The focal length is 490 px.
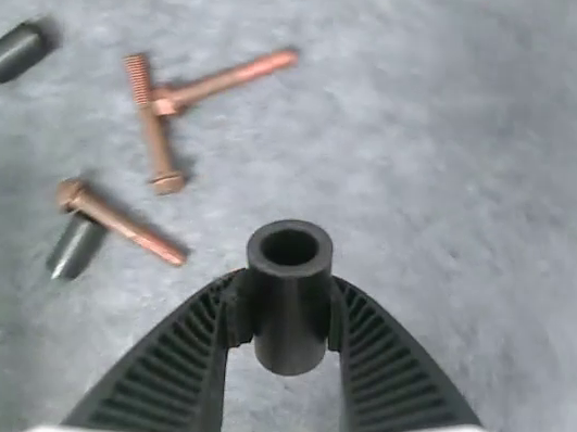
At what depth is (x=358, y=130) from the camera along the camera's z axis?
26.0 centimetres

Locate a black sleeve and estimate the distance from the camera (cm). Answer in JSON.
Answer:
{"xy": [289, 306], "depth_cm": 11.2}

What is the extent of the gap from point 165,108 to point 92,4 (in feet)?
0.236

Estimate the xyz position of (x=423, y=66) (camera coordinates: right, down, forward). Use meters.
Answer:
(0.071, -0.079, 0.253)

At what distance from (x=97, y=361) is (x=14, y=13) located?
196 millimetres

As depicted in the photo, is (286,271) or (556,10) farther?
(556,10)

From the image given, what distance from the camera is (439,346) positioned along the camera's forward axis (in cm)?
26.7

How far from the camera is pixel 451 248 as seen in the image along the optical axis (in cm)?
26.1

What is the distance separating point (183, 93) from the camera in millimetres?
254

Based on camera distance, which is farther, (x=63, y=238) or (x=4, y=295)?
(x=4, y=295)

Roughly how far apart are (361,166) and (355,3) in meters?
0.085

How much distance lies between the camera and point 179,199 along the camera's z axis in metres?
0.273

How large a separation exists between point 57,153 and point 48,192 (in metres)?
0.022

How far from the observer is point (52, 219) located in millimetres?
280

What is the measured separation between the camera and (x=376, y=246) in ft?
0.869

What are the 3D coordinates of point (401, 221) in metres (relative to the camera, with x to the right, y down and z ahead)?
(0.061, 0.003, 0.262)

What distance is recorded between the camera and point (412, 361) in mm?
92

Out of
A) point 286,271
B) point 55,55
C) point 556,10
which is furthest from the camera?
point 55,55
